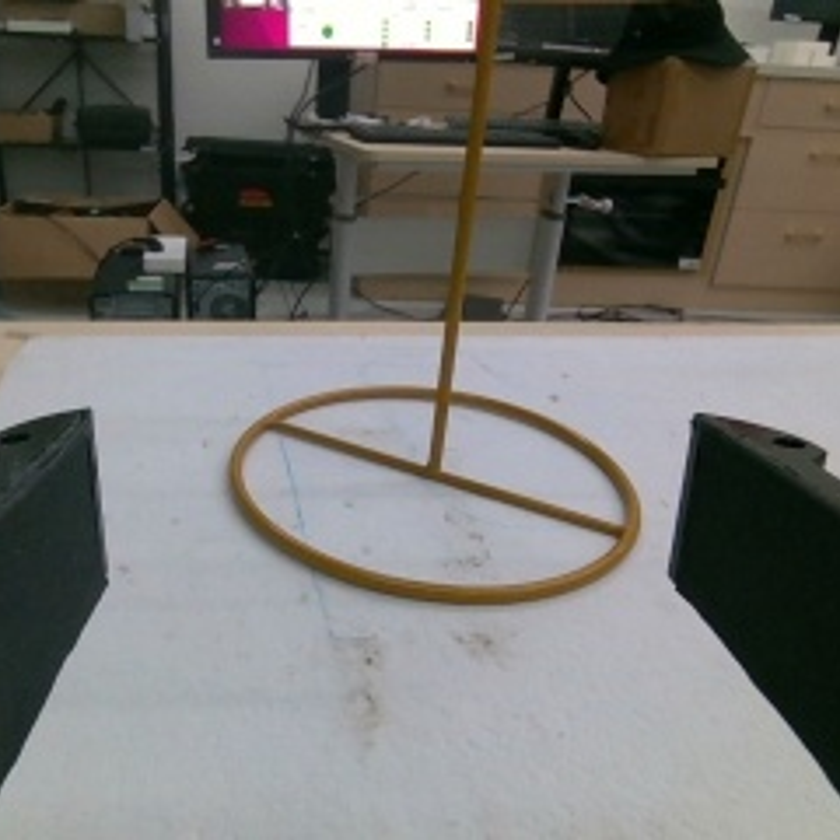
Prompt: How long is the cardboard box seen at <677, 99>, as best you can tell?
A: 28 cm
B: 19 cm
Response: A

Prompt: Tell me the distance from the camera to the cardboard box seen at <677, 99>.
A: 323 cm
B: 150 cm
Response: B

